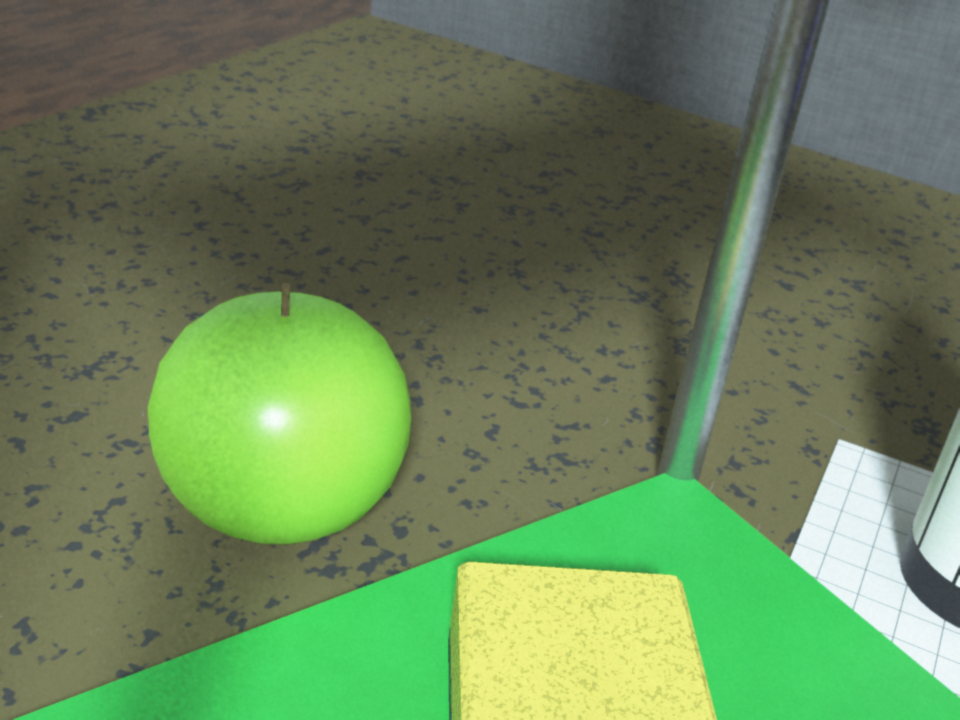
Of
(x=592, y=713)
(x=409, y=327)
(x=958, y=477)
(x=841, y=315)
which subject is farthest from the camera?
(x=841, y=315)

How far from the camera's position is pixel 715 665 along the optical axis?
0.35 meters

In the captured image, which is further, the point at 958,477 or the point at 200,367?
the point at 958,477

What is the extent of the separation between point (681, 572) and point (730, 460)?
0.267 feet

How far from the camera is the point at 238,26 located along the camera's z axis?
9.845 feet

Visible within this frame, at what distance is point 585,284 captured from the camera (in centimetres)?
55.9

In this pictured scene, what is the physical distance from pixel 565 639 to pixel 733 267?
0.14 m

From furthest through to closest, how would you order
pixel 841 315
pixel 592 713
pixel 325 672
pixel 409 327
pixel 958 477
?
1. pixel 841 315
2. pixel 409 327
3. pixel 958 477
4. pixel 325 672
5. pixel 592 713

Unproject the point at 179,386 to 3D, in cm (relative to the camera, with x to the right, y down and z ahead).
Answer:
(-8.9, 0.8, 34.8)

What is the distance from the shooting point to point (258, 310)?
0.36 m

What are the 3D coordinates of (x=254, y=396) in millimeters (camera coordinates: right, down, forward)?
(-65, 10, 339)

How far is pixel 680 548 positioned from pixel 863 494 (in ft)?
0.30

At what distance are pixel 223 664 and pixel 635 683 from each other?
11.5 centimetres

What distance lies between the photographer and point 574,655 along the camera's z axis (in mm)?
305

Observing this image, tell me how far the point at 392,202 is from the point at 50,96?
6.913 ft

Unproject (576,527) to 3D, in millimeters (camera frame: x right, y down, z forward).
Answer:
(32, 56, 396)

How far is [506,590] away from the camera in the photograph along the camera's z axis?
12.69 inches

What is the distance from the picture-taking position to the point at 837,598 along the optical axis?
1.251 ft

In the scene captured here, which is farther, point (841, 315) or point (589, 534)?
point (841, 315)

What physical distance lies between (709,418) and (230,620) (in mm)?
175

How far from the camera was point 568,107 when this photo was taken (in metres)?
0.76

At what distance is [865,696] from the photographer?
34.7 cm
